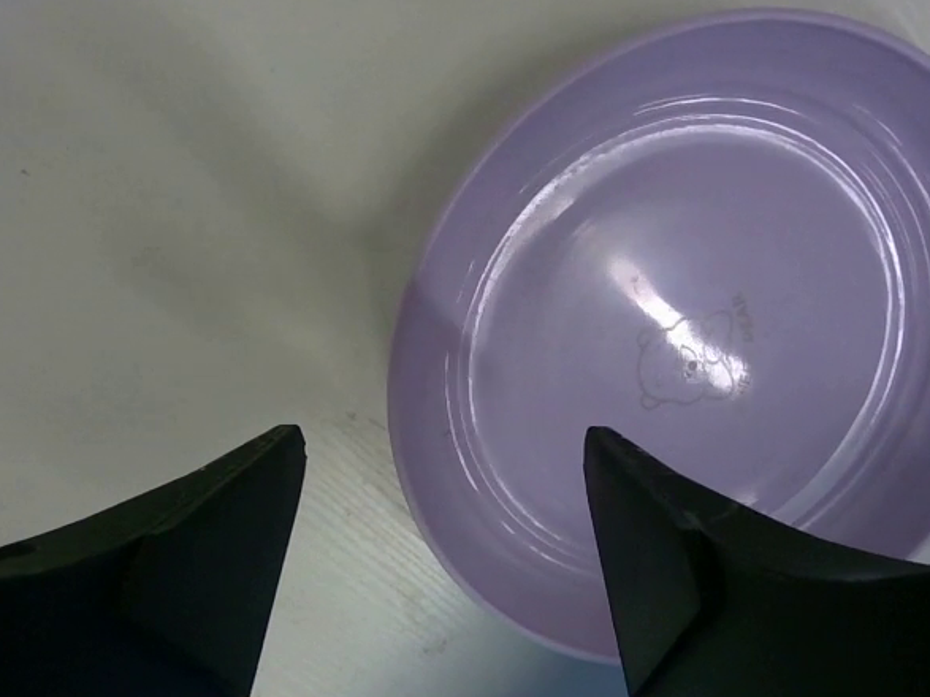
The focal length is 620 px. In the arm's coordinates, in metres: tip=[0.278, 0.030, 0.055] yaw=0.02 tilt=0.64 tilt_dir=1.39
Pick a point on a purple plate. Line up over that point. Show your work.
Purple plate: pixel (710, 330)
Going straight down, the gripper lands at: (435, 384)
Offset right in the picture ≈ 0.090 m
Offset up in the picture ≈ 0.014 m
Picture right, in the arm's axes = (cos(yaw), sin(yaw)) = (cos(0.02), sin(0.02)) = (1.000, 0.020)
Picture up, in the arm's axes = (-sin(yaw), cos(yaw)) = (-0.020, 1.000)
Move = offset right * picture right + offset up * picture up = 0.090 * (1.000, 0.020) + 0.014 * (-0.020, 1.000) = (0.090, 0.016) m
Target = tip + move = (0.278, 0.030) + (0.090, 0.016) = (0.368, 0.046) m
Length of the move = sqrt(0.090^2 + 0.016^2) = 0.091 m
Lined up before moving (within 0.02 m)? 0.091 >= 0.02, so no
